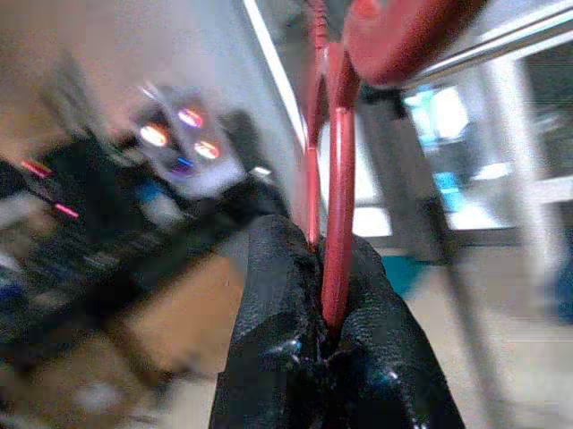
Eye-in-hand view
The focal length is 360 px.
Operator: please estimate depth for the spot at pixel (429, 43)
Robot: Its depth is about 58 mm.
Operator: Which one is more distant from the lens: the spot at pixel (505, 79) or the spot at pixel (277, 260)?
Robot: The farther one is the spot at pixel (505, 79).
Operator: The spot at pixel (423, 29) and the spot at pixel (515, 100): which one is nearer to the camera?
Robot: The spot at pixel (423, 29), by the look of it.
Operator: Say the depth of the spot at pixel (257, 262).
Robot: I'd estimate 74 mm.
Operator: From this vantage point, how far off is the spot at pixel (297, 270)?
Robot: Roughly 67 mm from the viewpoint.
